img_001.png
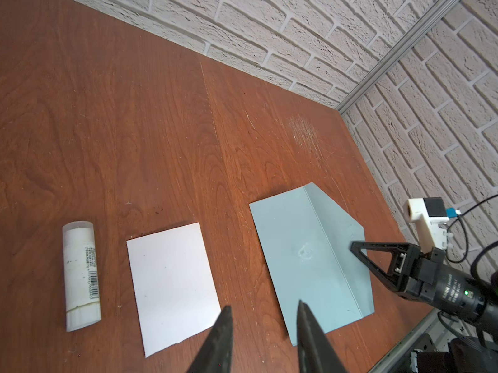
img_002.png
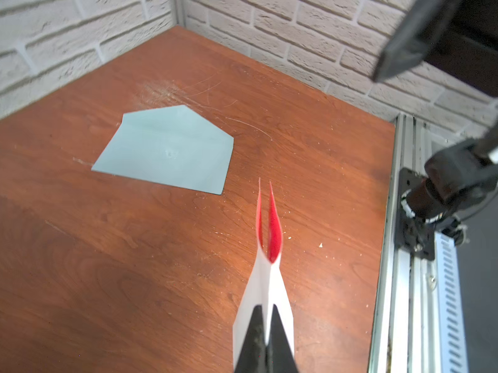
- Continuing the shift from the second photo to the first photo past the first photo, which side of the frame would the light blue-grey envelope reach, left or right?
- Right
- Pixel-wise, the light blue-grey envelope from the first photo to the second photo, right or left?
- Left
